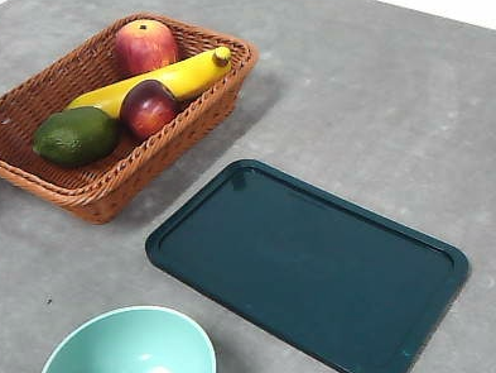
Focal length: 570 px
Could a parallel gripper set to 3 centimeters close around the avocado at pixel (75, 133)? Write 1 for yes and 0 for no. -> 0
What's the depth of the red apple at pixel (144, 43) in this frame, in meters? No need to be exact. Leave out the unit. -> 0.66
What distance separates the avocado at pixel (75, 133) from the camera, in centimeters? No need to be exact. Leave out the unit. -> 58
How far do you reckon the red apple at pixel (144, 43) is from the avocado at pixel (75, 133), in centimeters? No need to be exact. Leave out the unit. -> 15
